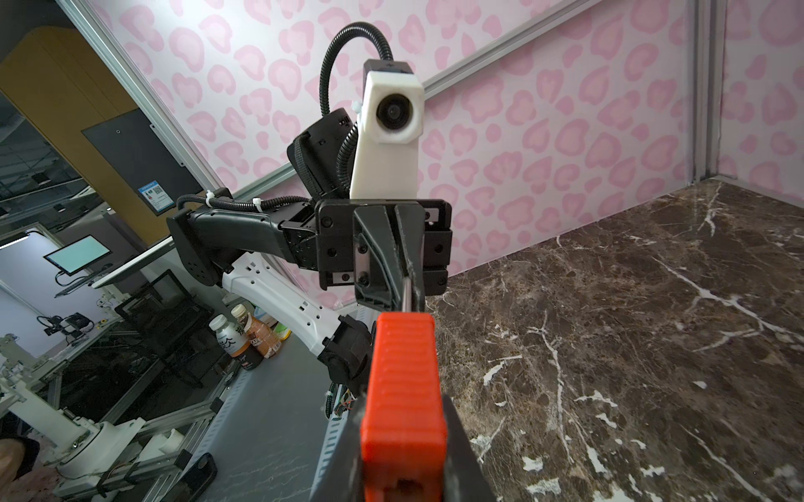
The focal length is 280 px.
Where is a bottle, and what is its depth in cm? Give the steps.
Position in the image: (233, 342)
Endpoints: (215, 317), (254, 368)
Size in the image = √((254 − 215)² + (368 − 317)²) = 64 px
Actual size ≈ 16.7 cm
Depth = focal length × actual size ÷ size in the image = 280 × 16.7 ÷ 64 = 73.1 cm
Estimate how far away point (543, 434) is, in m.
0.361
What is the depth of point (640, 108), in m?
0.580
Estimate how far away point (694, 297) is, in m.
0.405
